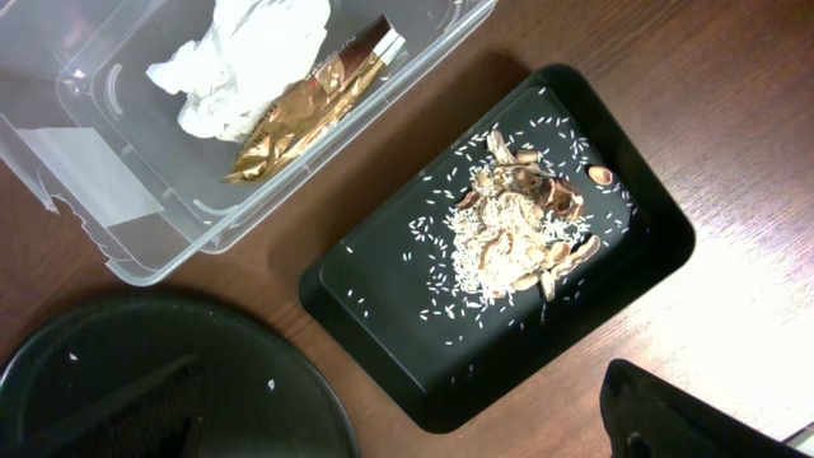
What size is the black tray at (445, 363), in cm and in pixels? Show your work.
Real span ≈ 28.0 cm
Edges: (354, 355), (635, 149)
Span in the image = √((635 − 354)² + (355 − 149)²) = 348 px
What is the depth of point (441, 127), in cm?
34.1
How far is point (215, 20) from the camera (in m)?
0.274
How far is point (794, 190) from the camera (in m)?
0.339
